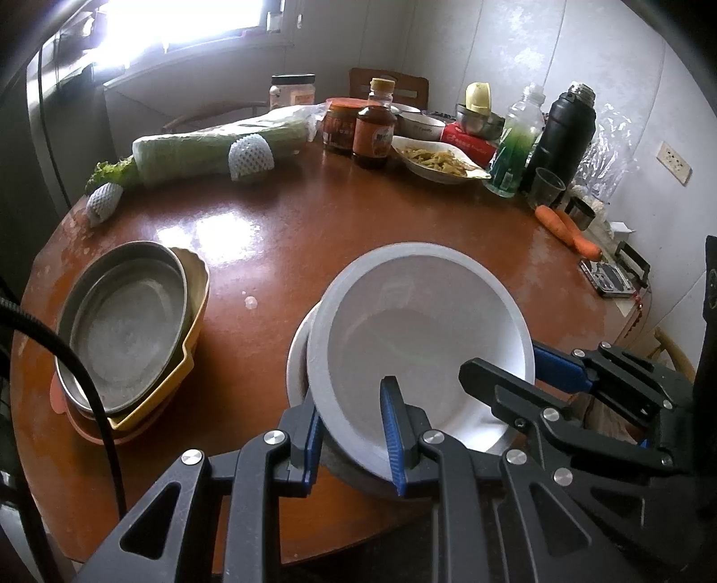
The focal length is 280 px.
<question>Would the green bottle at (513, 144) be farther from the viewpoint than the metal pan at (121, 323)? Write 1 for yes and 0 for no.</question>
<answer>1</answer>
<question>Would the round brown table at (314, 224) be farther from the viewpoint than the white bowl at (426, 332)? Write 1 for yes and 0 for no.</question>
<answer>1</answer>
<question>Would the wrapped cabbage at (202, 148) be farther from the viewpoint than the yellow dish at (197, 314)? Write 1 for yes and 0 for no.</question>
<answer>1</answer>
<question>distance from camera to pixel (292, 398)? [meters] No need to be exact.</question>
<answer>Seen from the camera, pixel (292, 398) lies at a depth of 0.14 m.</answer>
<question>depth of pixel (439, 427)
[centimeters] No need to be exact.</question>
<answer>The distance from the camera to pixel (439, 427) is 14 cm.</answer>
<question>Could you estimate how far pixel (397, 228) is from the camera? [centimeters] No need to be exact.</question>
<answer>The distance from the camera to pixel (397, 228) is 31 cm.</answer>
